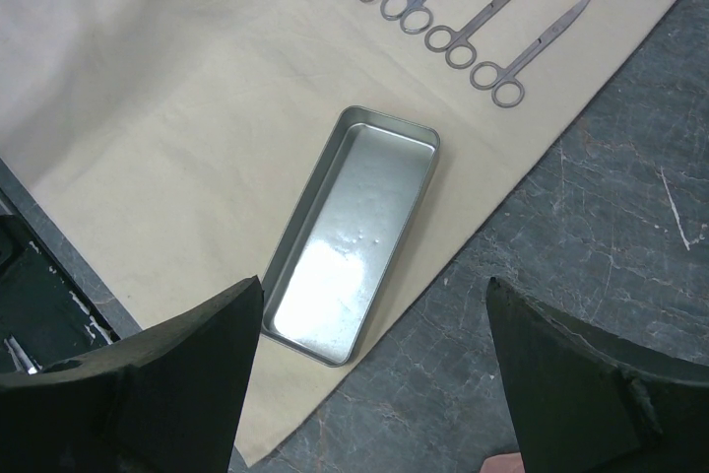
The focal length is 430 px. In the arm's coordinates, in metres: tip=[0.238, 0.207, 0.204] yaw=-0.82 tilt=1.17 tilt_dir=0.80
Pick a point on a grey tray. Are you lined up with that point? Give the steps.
Grey tray: pixel (375, 167)
Spot straight below the gripper: (404, 326)
Offset right in the picture ≈ -0.022 m
Offset up in the picture ≈ 0.135 m
Picture right, in the arm's axes = (cos(yaw), sin(yaw)) = (cos(-0.82), sin(-0.82)) = (0.682, -0.731)
Picture up, in the arm's axes = (-sin(yaw), cos(yaw)) = (0.731, 0.682)
Move = offset right * picture right + offset up * picture up = -0.022 * (0.682, -0.731) + 0.135 * (0.731, 0.682) = (0.084, 0.108) m
Goal = tip + move = (0.238, 0.207) + (0.084, 0.108) = (0.322, 0.315) m
Distance to move = sqrt(0.084^2 + 0.108^2) = 0.137 m
Lined up (within 0.02 m)? 0.137 >= 0.02, so no
